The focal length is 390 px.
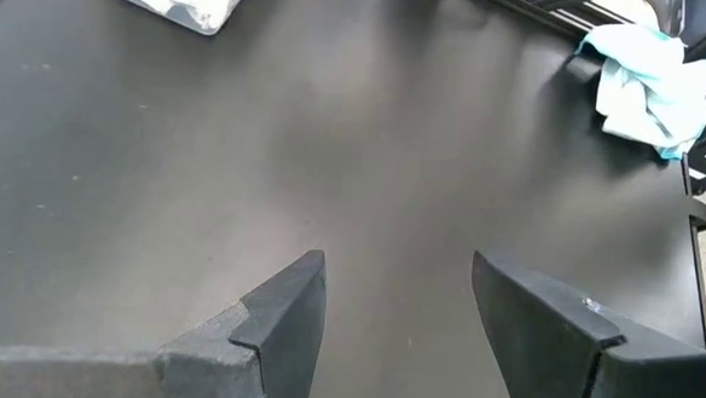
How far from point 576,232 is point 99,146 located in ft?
1.417

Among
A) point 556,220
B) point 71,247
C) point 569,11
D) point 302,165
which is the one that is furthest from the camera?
point 569,11

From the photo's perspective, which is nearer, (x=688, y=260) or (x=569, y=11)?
(x=688, y=260)

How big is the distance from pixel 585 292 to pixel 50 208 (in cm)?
44.6

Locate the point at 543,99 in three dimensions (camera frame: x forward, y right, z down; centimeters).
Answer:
(45.2, 22.3, -11.6)

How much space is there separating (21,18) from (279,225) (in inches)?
10.98

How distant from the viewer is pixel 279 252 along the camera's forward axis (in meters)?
0.305

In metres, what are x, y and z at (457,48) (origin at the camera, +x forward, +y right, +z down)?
(0.452, 0.121, -0.174)

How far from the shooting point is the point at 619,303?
0.361 m

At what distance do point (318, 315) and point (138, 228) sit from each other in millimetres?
244

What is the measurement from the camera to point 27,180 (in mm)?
284

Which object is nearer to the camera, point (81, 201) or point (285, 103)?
point (81, 201)

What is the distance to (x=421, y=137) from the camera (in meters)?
0.385

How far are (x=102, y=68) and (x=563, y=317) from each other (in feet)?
1.273

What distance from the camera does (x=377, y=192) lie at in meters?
0.348

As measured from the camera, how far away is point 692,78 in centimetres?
45.8

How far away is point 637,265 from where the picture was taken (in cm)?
38.5

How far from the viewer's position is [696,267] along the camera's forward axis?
40.3 centimetres

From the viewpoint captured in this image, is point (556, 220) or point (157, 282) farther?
point (556, 220)

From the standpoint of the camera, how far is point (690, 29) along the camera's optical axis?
1.676 feet

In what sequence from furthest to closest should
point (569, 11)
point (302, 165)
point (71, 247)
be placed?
point (569, 11), point (302, 165), point (71, 247)

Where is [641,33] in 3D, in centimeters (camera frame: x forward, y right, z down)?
(47.8, 36.1, -20.7)

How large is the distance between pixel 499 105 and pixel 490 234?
158 mm
